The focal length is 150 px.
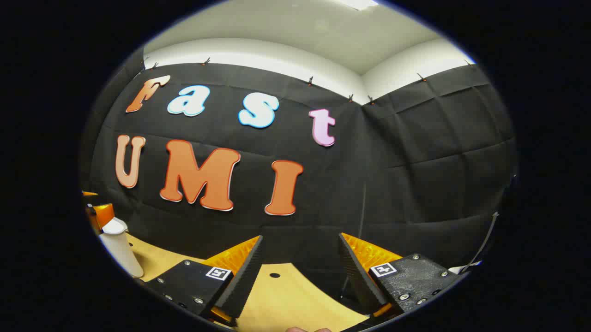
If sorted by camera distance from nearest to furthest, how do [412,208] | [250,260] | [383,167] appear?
[250,260] → [412,208] → [383,167]

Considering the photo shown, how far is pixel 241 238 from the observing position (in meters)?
0.63

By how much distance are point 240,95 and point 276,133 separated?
32.9cm

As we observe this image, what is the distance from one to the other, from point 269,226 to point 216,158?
45.7cm

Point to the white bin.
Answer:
(119, 249)

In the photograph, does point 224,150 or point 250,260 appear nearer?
point 250,260

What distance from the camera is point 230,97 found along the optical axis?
64.9cm

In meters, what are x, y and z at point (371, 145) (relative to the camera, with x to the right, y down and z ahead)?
(0.525, -0.196, 0.925)

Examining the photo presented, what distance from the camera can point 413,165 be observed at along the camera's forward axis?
618 mm

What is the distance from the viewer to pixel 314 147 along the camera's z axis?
83.9cm

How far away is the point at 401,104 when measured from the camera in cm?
69.9

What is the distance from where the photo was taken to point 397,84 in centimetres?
111.2

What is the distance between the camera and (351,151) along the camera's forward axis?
0.94 meters

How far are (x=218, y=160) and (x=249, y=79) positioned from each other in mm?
578

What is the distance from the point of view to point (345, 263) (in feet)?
0.34

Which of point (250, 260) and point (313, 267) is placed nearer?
point (250, 260)

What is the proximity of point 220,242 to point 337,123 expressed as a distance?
1066 mm

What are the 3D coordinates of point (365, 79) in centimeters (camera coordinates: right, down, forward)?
(100.2, -147.2, 157.4)
